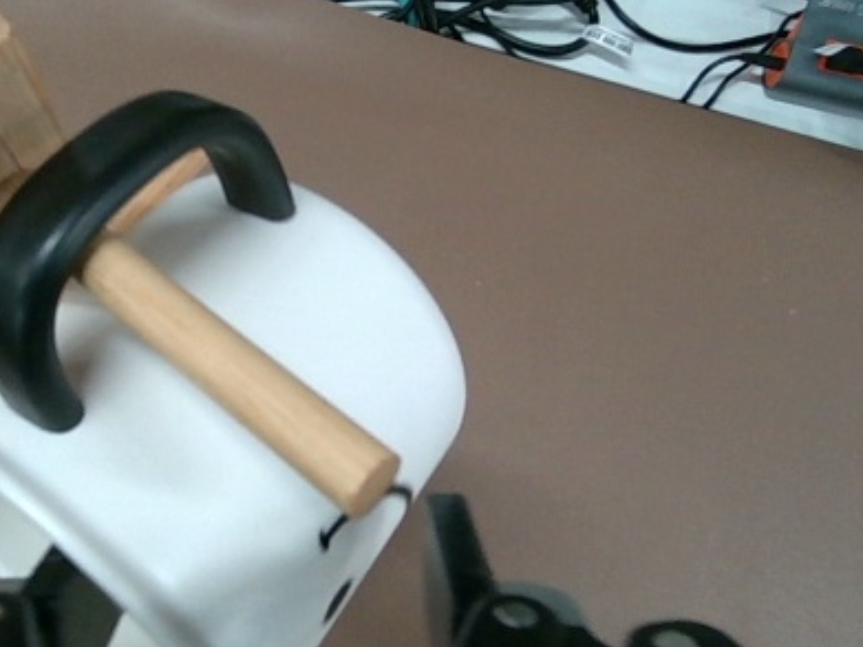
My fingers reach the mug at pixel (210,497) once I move 0.3in to the left, 0.9in up and 0.9in back.
